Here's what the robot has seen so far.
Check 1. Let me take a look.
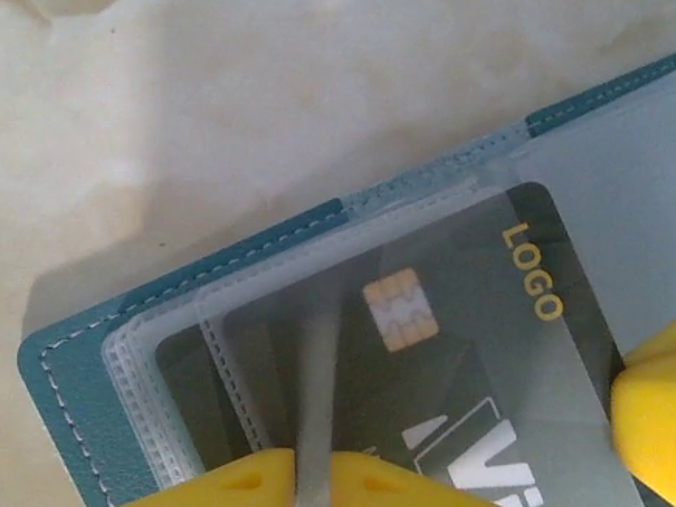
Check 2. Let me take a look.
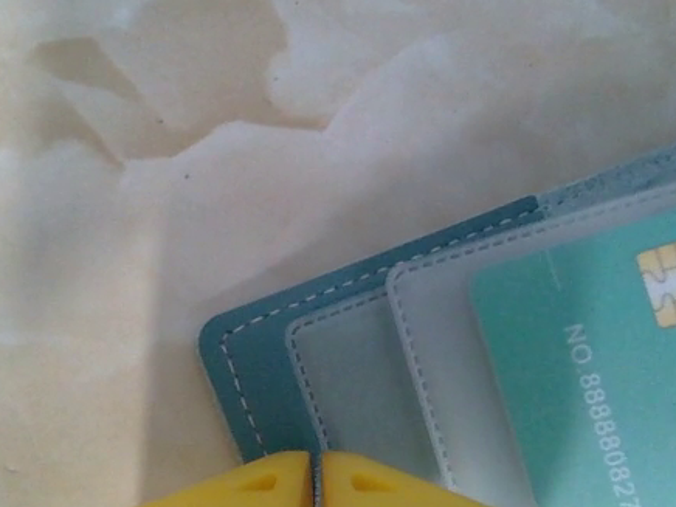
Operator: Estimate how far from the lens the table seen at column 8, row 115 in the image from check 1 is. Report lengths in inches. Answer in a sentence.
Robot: The z-distance from the camera to the table seen at column 8, row 115 in the image from check 1 is 3.7 inches.
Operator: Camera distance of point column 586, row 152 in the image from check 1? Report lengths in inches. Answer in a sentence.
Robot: Relative to the camera, point column 586, row 152 in the image from check 1 sits at a depth of 4.9 inches.
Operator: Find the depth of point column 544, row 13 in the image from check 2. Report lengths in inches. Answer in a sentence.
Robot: Looking through the camera, point column 544, row 13 in the image from check 2 is about 5.1 inches away.
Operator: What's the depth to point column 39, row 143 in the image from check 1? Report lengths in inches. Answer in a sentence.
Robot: Point column 39, row 143 in the image from check 1 sits 3.7 inches from the camera.
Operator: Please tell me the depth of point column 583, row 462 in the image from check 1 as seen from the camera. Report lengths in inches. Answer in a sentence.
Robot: Point column 583, row 462 in the image from check 1 is at a depth of 3.9 inches.
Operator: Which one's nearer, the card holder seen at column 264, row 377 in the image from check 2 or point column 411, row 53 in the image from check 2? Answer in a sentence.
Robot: From the camera's viewpoint, the closer of the card holder seen at column 264, row 377 in the image from check 2 and point column 411, row 53 in the image from check 2 is the card holder seen at column 264, row 377 in the image from check 2.
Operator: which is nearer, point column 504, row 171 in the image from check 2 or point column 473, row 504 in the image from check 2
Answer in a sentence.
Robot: Comparing point column 504, row 171 in the image from check 2 and point column 473, row 504 in the image from check 2, the smaller distance from the camera belongs to point column 473, row 504 in the image from check 2.
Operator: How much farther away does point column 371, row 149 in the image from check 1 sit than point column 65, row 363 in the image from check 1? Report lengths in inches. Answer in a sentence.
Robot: Relative to point column 65, row 363 in the image from check 1, point column 371, row 149 in the image from check 1 is further back by 0.9 inches.
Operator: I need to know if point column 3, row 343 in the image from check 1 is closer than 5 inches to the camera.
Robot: Yes.
